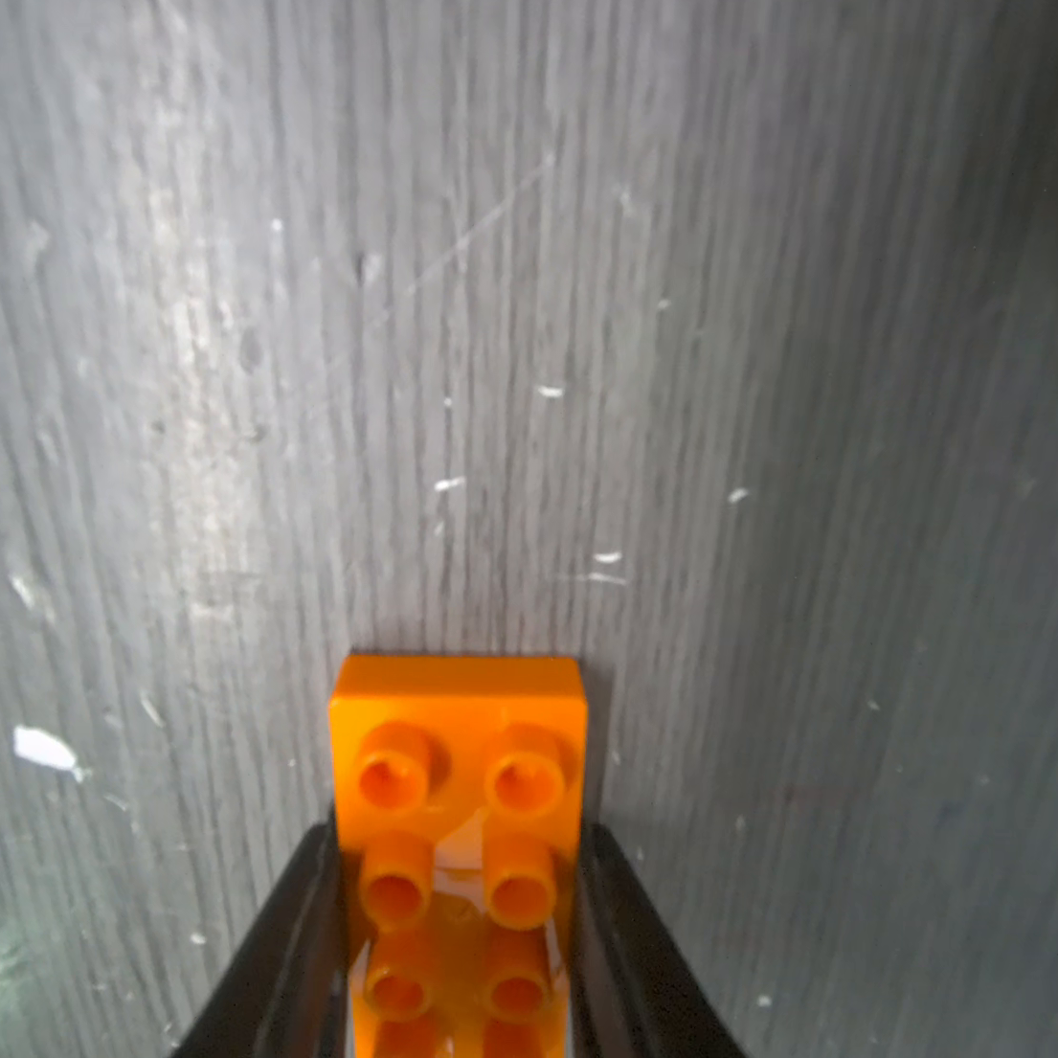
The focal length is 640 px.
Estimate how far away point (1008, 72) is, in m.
0.063
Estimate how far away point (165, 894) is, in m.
0.101
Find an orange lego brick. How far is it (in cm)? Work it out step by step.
Location: (457, 733)
Edges: (344, 857), (575, 857)
Span in pixels = 575 − 344 = 231 px
Real span ≈ 3.0 cm
Distance = focal length × real span ÷ span in pixels = 640 × 3.0 ÷ 231 = 8.3 cm
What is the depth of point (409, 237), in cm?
7.0
